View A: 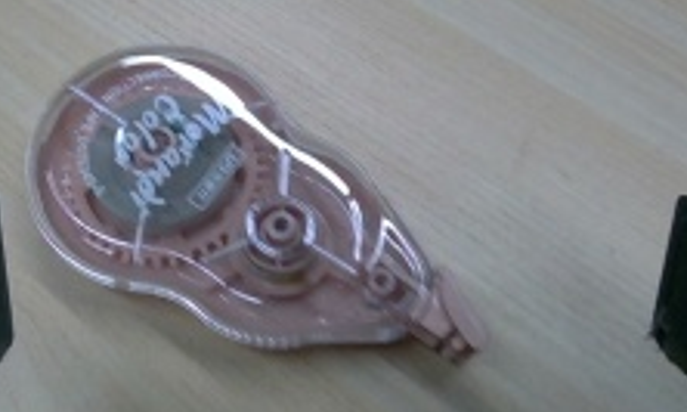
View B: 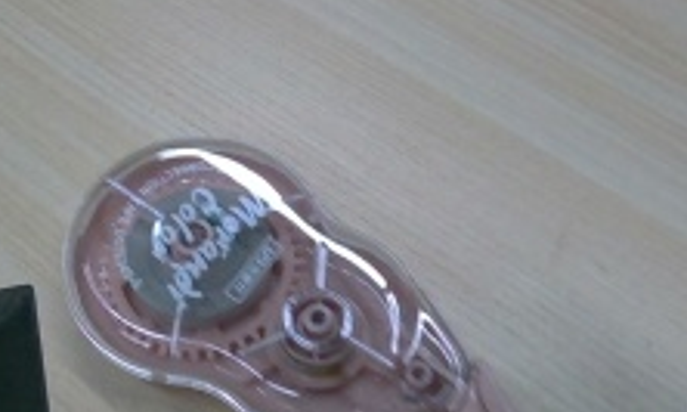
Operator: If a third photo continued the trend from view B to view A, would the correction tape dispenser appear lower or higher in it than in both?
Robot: Higher.
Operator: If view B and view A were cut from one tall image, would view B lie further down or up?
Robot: Up.
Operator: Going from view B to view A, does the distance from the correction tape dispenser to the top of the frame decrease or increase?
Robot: Decrease.
